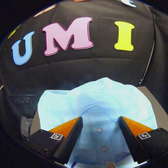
Prompt: I'm trying to figure out if the black cloth wall at (95, 68) or the spot at pixel (69, 125) is closer to the camera. Which?
Response: the spot at pixel (69, 125)

Prompt: How far away from the viewer does the spot at pixel (77, 72) sit?
Response: approximately 58.1 cm

Prompt: Who's closer to the camera, the spot at pixel (118, 38) or the spot at pixel (46, 133)?
Response: the spot at pixel (46, 133)

Prompt: How far is the spot at pixel (143, 53) from me, looking through this camera?
Response: approximately 44.7 cm

Prompt: What's the range from the camera to the spot at pixel (71, 69)?
Response: approximately 56.6 cm

Prompt: Could you tell me how far apart the black cloth wall at (95, 68) and the spot at pixel (77, 72) really are?
Response: approximately 14.2 cm

Prompt: How far off is the spot at pixel (143, 53) from the spot at pixel (118, 38)?
Response: approximately 27.1 cm

Prompt: The spot at pixel (59, 42) is how far from the camera?
Response: approximately 43.5 cm

